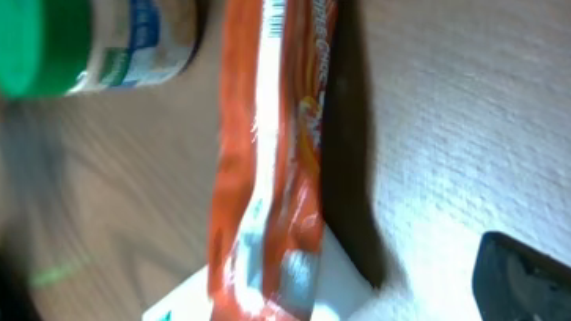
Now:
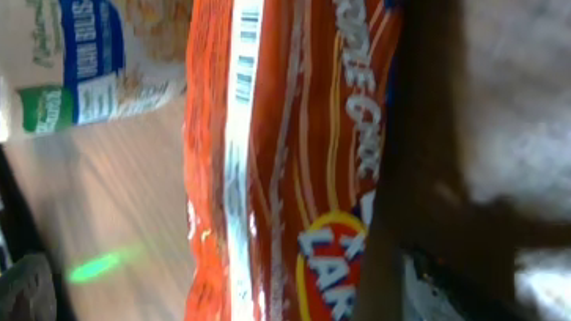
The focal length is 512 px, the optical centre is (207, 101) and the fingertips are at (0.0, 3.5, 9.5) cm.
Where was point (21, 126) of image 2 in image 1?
[98, 78]
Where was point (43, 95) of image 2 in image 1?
[118, 54]
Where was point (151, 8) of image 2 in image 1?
[174, 11]
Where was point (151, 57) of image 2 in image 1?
[173, 40]
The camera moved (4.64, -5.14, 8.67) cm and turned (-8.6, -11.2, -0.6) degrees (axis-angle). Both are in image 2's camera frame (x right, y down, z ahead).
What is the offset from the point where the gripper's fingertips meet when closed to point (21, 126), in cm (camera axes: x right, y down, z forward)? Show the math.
In image 1: (98, 78)
Lens distortion: small
Corrected for the turn = (98, 78) rotated by (8.6, 11.2, 0.6) degrees = (199, 0)
Shift in x = 199 - 21 = 178 px
Pixels from centre = 199 - 207 = -8 px
Depth = (focal length · move right - pixels from centre · move ahead) / shift = (512 · 4.64 - (-8) · 8.67) / 178 = (2375.68 - (-69.36)) / 178 = 2445.04 / 178 = 13.7 cm
Right of the camera = (x - centre x) · depth / focal length = (21 - 207) · 13.7 / 512 = -5.0 cm
Down from the camera = (y - centre y) · depth / focal length = (126 - 101) · 13.7 / 512 = 0.7 cm
From the fingertips = (right, down, depth) - fingertips = (-5.0, 0.7, 13.7) - (0.0, 3.5, 9.5) = (-5.0, -2.8, 4.2) cm
Between the fingers? no
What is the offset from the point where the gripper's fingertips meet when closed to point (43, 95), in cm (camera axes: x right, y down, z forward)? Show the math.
In image 1: (118, 54)
Lens distortion: small
Corrected for the turn = (118, 54) rotated by (8.6, 11.2, 0.6) degrees = (219, -25)
Shift in x = 219 - 43 = 176 px
Pixels from centre = 219 - 207 = 12 px
Depth = (focal length · move right - pixels from centre · move ahead) / shift = (512 · 4.64 - 12 · 8.67) / 176 = (2375.68 - 104.04) / 176 = 2271.64 / 176 = 12.9 cm
Right of the camera = (x - centre x) · depth / focal length = (43 - 207) · 12.9 / 512 = -4.1 cm
Down from the camera = (y - centre y) · depth / focal length = (95 - 101) · 12.9 / 512 = -0.2 cm
From the fingertips = (right, down, depth) - fingertips = (-4.1, -0.2, 12.9) - (0.0, 3.5, 9.5) = (-4.1, -3.7, 3.4) cm
Between the fingers? no
